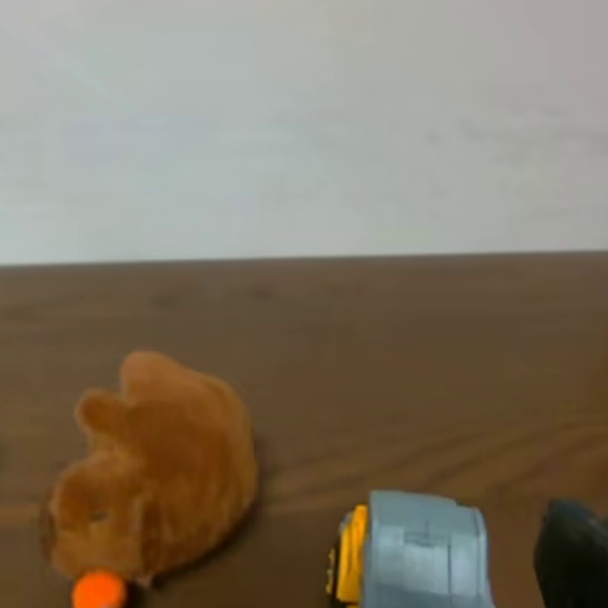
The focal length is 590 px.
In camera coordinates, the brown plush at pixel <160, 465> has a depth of 263 millimetres.
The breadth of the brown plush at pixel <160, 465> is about 87 millimetres.
